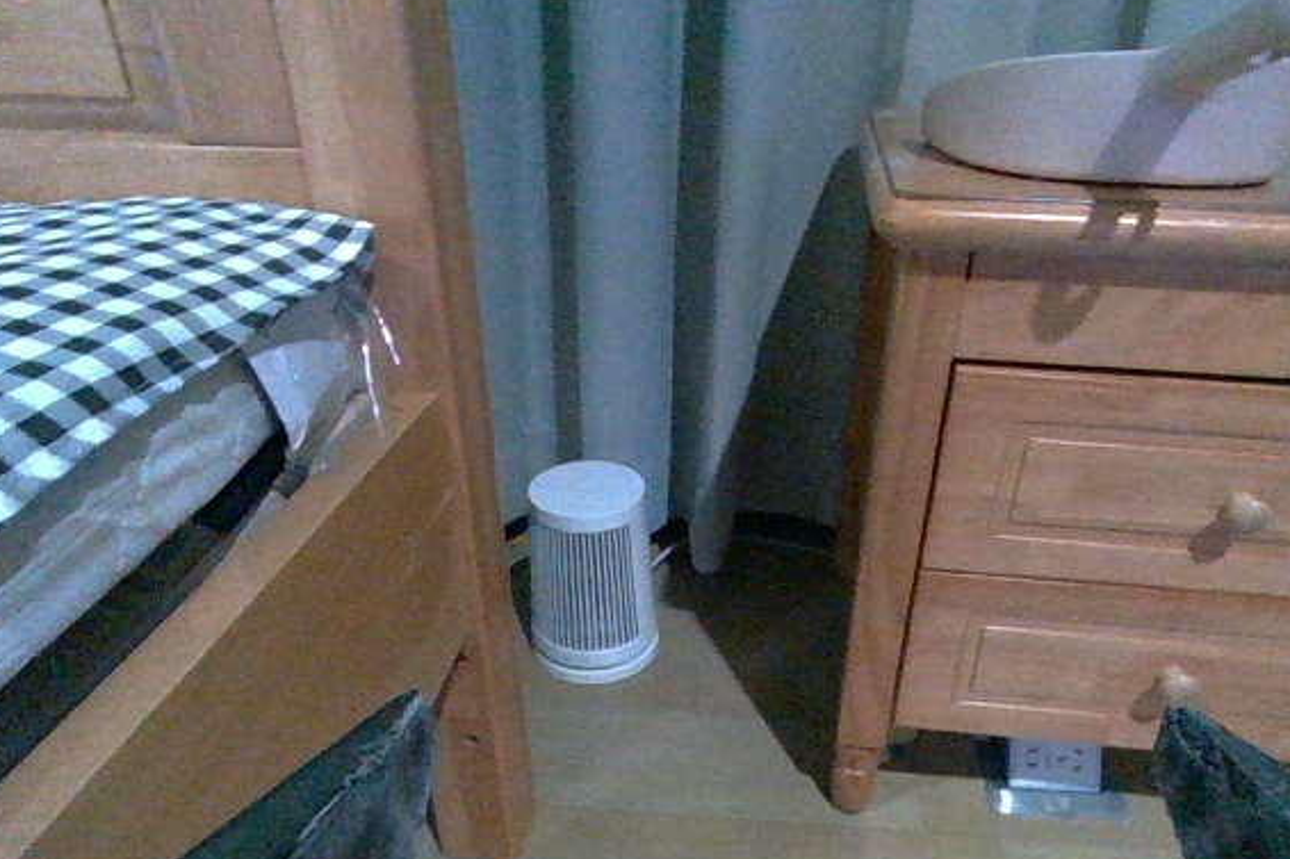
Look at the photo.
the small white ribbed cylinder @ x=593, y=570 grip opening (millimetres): 117
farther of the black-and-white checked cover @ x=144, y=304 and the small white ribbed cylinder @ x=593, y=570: small white ribbed cylinder
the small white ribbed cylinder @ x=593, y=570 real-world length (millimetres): 219
